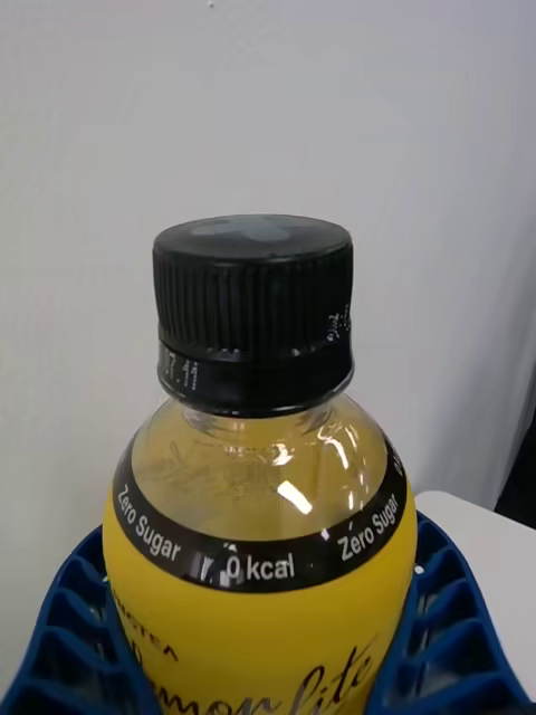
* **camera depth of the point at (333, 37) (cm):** 27
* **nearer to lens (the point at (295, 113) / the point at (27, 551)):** point at (27, 551)
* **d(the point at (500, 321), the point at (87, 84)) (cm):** 53
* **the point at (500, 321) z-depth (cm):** 56
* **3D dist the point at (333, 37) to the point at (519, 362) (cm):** 56
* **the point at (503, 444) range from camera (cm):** 71
